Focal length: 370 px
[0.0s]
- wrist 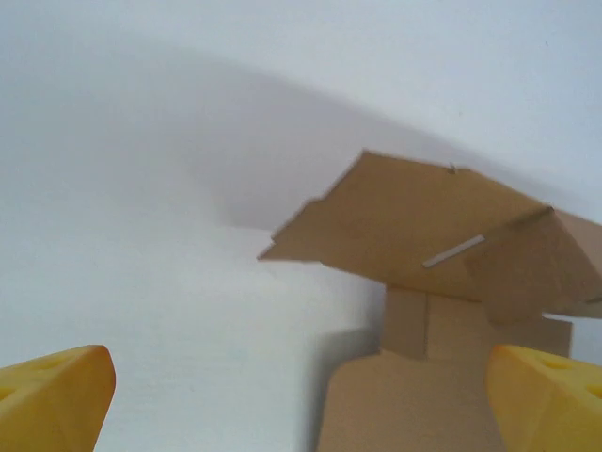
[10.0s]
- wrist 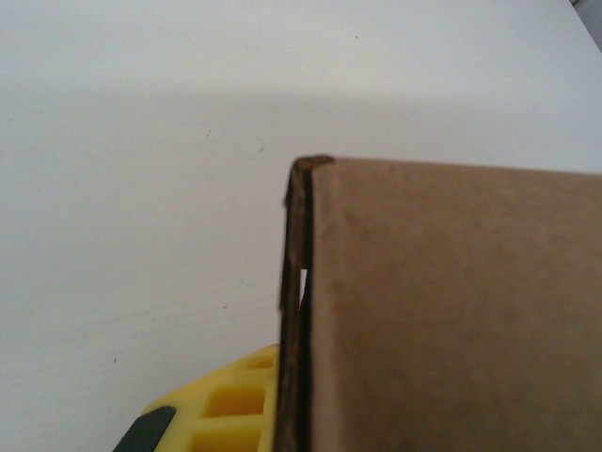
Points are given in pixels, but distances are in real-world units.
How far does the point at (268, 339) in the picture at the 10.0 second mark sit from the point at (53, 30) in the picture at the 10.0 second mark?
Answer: about 25.0 cm
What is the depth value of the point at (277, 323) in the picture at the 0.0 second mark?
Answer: about 21.6 cm
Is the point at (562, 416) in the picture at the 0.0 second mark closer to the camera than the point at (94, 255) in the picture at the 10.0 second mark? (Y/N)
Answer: Y
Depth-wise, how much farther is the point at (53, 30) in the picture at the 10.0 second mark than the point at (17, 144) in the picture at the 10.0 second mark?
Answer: about 3.4 cm
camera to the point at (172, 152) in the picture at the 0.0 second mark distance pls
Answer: about 20.8 cm
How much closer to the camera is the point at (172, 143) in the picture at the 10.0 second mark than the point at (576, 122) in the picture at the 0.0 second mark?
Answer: 12.4 cm
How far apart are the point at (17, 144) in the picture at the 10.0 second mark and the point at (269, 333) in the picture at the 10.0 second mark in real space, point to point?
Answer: about 18.5 cm
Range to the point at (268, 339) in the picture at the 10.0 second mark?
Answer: about 21.9 cm
